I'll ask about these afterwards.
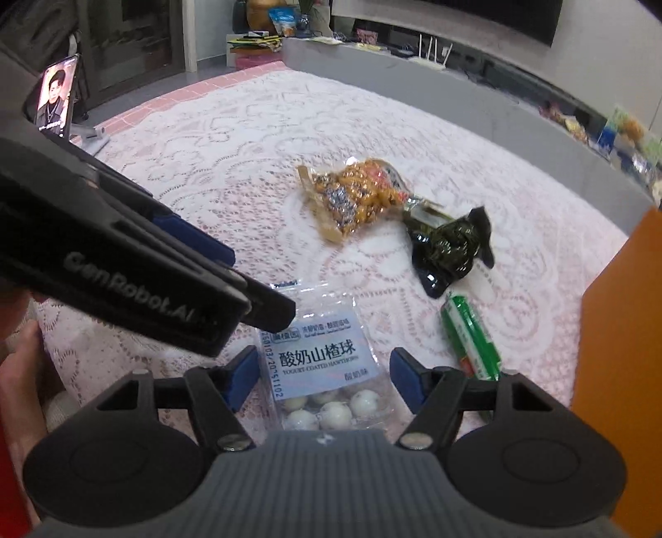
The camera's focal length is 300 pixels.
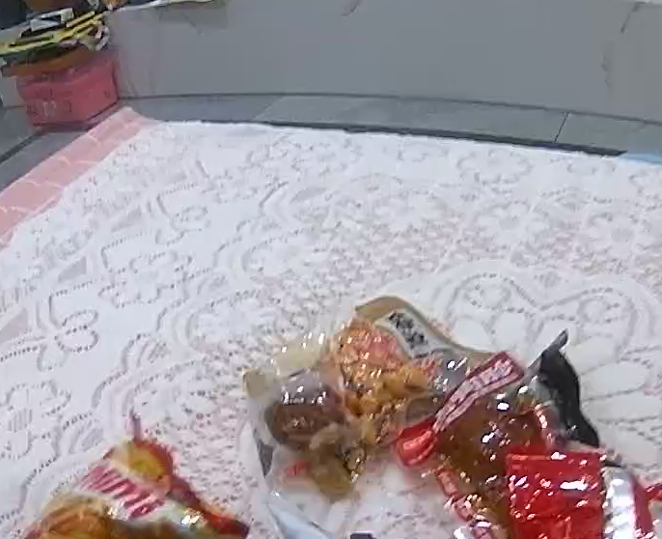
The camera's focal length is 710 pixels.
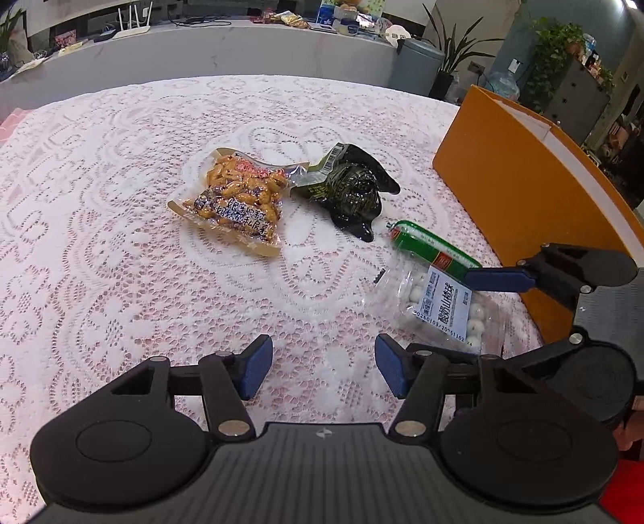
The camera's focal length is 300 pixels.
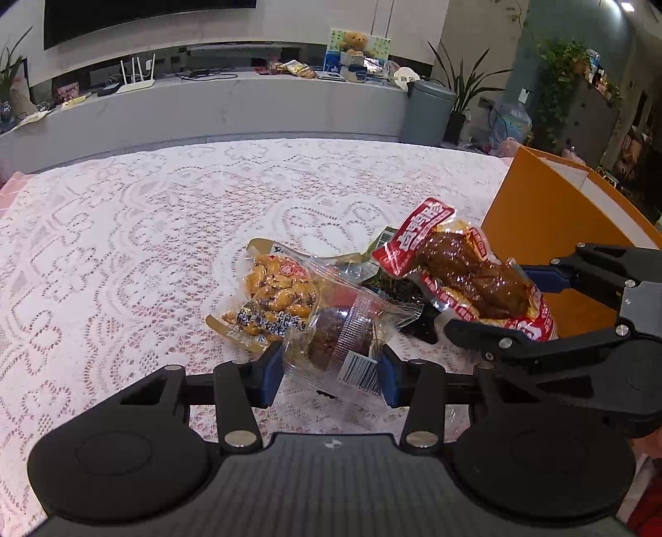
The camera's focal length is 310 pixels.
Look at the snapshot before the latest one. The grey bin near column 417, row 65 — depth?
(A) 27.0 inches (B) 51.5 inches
B
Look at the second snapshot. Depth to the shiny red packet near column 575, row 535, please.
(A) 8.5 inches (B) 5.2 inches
A
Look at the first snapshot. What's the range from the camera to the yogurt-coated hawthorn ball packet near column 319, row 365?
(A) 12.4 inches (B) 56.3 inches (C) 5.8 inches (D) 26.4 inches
C
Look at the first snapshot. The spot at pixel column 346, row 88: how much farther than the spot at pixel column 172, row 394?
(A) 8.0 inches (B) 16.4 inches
B
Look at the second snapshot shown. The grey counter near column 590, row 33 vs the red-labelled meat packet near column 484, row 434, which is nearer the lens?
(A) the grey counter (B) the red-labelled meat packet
B
